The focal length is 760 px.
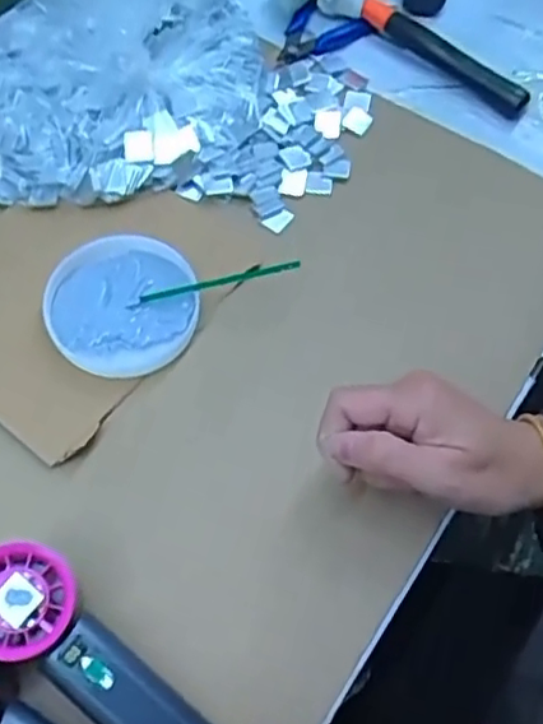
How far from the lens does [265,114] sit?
1.939ft

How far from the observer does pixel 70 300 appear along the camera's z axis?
0.506 m

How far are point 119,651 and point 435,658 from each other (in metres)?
0.339

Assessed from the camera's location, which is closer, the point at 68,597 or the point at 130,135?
the point at 68,597

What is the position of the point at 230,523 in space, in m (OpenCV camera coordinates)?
(-0.028, 0.109, 0.511)

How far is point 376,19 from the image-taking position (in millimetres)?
634

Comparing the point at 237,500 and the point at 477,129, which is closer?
the point at 237,500

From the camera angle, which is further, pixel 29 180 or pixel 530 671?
pixel 29 180

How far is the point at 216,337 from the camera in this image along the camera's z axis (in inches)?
20.94

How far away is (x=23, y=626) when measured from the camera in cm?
38.0

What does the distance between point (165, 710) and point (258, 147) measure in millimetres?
394

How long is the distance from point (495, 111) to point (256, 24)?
8.12 inches

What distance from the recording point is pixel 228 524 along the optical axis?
20.06 inches

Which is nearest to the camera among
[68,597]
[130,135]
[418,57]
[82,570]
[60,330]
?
[68,597]

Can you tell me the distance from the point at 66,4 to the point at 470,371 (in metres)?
0.502

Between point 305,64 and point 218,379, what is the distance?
0.276m

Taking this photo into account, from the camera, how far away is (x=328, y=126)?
0.595m

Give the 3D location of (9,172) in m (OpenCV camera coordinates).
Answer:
(-0.193, -0.139, 0.555)

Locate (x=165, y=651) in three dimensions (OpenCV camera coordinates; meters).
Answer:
(-0.061, 0.166, 0.433)

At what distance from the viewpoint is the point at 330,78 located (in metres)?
0.616

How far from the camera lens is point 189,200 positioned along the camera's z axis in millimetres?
562

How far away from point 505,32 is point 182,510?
1.588ft

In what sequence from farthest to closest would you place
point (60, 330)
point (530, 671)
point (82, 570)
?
point (60, 330)
point (82, 570)
point (530, 671)
